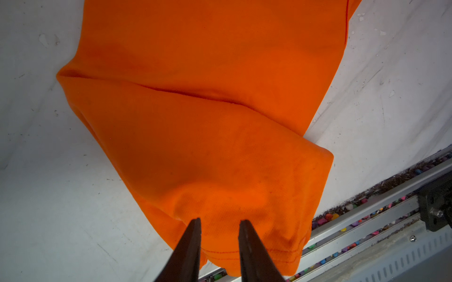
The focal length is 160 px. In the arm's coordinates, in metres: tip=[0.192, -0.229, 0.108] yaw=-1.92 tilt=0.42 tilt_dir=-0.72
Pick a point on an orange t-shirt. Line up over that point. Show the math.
Orange t-shirt: pixel (195, 83)
Where the gripper would land: (210, 178)
Offset right in the picture: about -0.016 m
Offset up in the picture: about 0.096 m
Picture right, in the arm's axes = (cos(yaw), sin(yaw)) = (cos(-1.92), sin(-1.92)) = (-0.342, -0.940)
Picture up, in the arm's axes = (-sin(yaw), cos(yaw)) = (0.940, -0.342)
Move = offset right * picture right + offset up * picture up = -0.016 * (-0.342, -0.940) + 0.096 * (0.940, -0.342) = (0.096, -0.018) m
Target = tip + move = (0.192, -0.229) + (0.096, -0.018) = (0.288, -0.247) m
Distance to move = sqrt(0.096^2 + (-0.018)^2) = 0.098 m
Lined up before moving (within 0.02 m)? 0.098 >= 0.02, so no
